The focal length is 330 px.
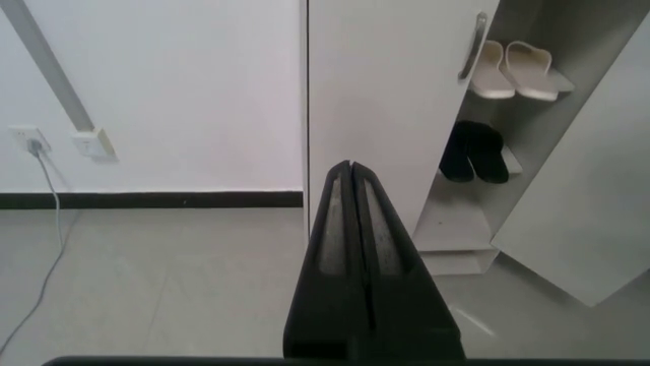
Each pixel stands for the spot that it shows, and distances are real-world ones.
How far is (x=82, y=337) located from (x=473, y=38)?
3.916ft

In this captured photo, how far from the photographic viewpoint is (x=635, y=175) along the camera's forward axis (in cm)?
64.5

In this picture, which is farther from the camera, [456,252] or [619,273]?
[456,252]

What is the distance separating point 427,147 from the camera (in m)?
0.673

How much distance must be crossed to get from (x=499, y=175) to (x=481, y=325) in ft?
1.540

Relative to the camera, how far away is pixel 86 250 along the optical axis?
109.9cm

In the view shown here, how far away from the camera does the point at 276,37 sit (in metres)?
0.816

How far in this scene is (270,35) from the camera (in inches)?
31.95

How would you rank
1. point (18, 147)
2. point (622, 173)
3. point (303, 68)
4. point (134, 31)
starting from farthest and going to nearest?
1. point (18, 147)
2. point (134, 31)
3. point (622, 173)
4. point (303, 68)

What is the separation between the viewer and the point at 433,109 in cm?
60.6

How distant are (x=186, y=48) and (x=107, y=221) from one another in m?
0.722

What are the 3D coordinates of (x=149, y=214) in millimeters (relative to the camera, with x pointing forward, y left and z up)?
(1197, 628, -102)

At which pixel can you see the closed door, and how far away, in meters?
(386, 112), 0.605 meters

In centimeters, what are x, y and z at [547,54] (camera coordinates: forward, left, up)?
(69.0, -47.1, 27.5)

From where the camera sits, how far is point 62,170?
3.572 ft

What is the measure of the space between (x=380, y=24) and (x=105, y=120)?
2.829 feet

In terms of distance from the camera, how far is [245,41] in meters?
0.819

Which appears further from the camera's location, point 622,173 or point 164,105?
point 164,105
